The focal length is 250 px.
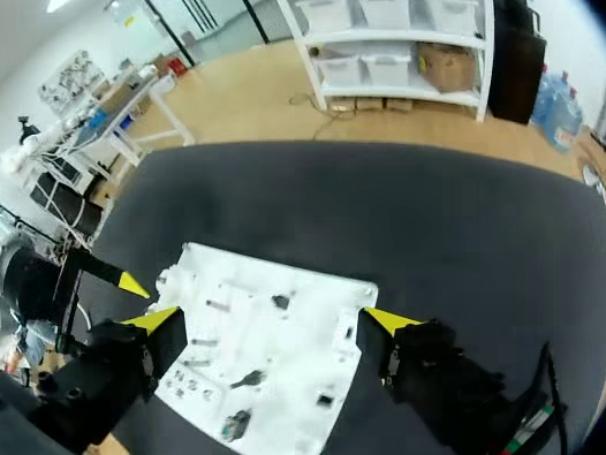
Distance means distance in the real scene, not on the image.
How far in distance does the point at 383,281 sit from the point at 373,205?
0.330 ft

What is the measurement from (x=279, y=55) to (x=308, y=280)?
2753mm

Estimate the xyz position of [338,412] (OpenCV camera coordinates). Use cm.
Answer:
(4.2, 19.4, 20.0)

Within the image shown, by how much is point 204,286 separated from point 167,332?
0.829 feet

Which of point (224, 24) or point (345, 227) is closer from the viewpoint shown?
point (345, 227)

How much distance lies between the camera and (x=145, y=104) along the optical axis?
2711mm

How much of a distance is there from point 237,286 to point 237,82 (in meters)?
2.47

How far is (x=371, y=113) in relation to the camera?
1388 mm

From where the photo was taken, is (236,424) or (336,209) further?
(336,209)

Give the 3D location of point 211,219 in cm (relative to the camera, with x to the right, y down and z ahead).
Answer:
(-14.9, -1.3, 37.9)

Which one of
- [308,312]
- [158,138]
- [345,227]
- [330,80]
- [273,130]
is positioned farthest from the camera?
[158,138]

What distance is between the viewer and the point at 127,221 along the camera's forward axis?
1.524ft

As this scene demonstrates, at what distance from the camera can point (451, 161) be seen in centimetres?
30.0

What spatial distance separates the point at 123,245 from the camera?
0.43 m

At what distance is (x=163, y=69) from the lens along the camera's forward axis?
2.66 m

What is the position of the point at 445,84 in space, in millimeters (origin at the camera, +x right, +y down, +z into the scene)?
(835, -807, 1043)

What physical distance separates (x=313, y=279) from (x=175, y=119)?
1772 millimetres

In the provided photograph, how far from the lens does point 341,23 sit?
3.209 ft

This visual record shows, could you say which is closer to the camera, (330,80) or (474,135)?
(474,135)

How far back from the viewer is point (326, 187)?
34.3 centimetres

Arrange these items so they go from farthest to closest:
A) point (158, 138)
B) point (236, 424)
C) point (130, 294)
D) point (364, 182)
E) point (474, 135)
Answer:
1. point (158, 138)
2. point (474, 135)
3. point (130, 294)
4. point (364, 182)
5. point (236, 424)

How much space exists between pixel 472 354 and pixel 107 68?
4.17 meters

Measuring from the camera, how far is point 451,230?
25.9 centimetres
